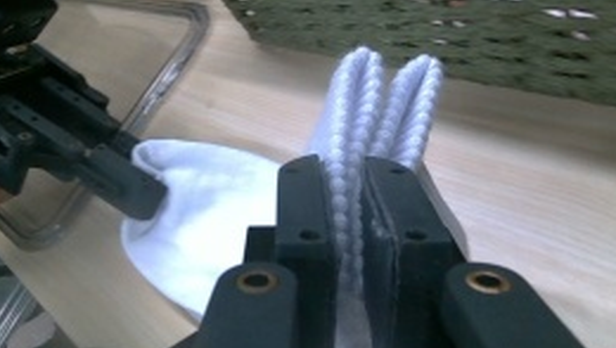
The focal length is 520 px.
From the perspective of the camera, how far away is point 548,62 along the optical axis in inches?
7.52

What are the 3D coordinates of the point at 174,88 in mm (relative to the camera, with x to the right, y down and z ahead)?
(-88, -56, 337)

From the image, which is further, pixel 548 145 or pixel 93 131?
pixel 93 131

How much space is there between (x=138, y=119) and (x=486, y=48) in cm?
22.2

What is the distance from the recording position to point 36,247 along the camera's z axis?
316mm

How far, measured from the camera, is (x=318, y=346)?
0.08 metres

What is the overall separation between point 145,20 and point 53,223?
0.18 m

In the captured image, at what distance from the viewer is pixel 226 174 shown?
0.24m

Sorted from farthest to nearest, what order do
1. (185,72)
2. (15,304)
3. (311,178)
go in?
(15,304) > (185,72) > (311,178)

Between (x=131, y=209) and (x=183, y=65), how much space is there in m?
0.14

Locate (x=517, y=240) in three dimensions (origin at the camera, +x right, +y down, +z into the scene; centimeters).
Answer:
(7.5, 2.4, 18.6)

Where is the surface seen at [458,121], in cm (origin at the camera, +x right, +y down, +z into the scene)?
(6.4, -2.2, 22.1)

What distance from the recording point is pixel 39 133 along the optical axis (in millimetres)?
223

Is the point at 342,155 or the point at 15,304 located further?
the point at 15,304

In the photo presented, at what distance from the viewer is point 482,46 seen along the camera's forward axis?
203 mm

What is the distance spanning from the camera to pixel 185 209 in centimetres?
24.1

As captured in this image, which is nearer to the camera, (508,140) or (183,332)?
(508,140)

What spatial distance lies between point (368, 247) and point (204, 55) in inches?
10.76

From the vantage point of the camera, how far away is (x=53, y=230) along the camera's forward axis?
0.31 metres

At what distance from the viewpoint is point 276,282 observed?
6.9cm

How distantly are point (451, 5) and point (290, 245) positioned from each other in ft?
0.49

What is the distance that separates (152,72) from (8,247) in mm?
151

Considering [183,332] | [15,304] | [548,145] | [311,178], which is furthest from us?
[15,304]
